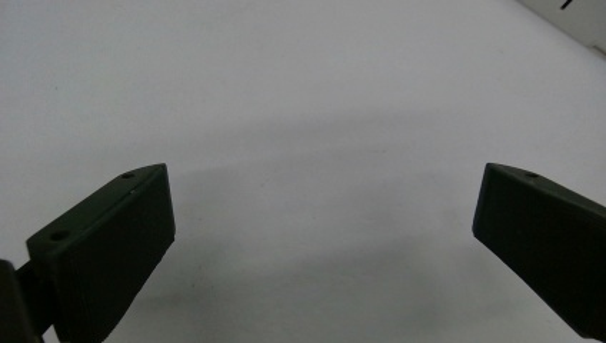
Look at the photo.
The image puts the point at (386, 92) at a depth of 5.6 inches.
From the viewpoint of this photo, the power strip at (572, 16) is 6.3 inches away.
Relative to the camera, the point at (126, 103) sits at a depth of 5.2 inches.
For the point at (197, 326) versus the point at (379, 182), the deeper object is the point at (379, 182).
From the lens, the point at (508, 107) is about 5.6 inches away.
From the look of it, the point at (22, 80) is 5.2 inches from the camera.
